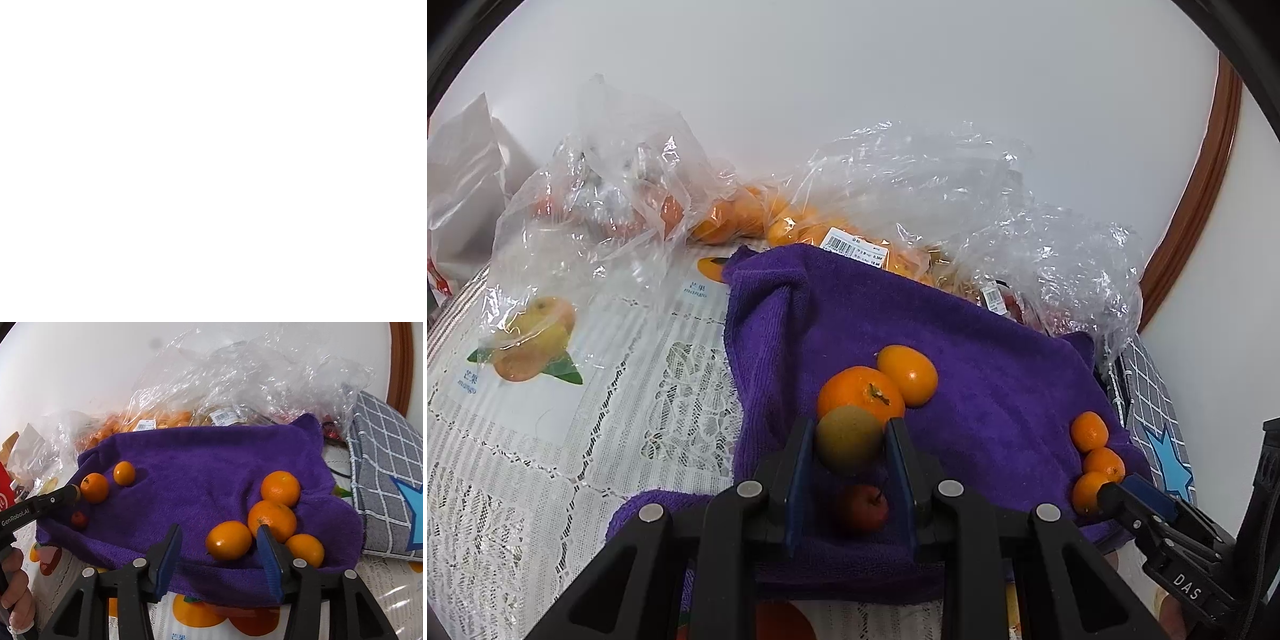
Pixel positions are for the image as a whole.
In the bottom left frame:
[request] I need the width of the orange seen at (228, 540).
[reply] 1.4 in
[request] How far are the orange seen at (228, 540) and the purple towel seen at (204, 470) from each other?
[reply] 4.8 in
[request] Which of the two, the crumpled plastic bags seen at (245, 380) or the orange seen at (228, 540), is further from the camera?
[reply] The crumpled plastic bags
[request] Tell me the distance from the camera to the purple towel seen at (204, 470).
[reply] 9.2 in
